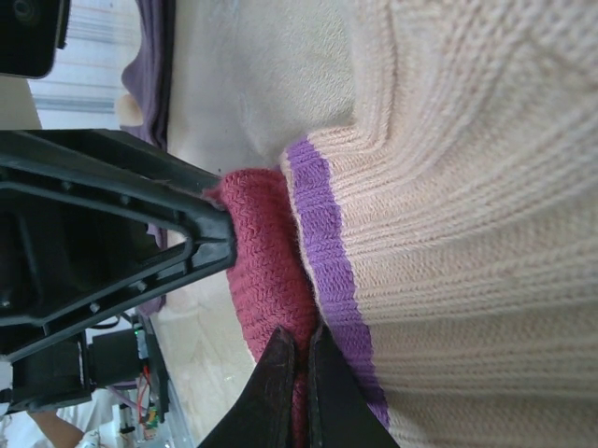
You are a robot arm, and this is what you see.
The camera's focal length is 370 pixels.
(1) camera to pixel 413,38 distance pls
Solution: about 67 millimeters
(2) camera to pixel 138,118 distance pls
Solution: about 303 millimeters
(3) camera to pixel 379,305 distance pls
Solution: about 74 millimeters
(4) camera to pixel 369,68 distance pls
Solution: about 77 millimeters
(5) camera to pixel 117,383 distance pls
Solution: about 438 millimeters
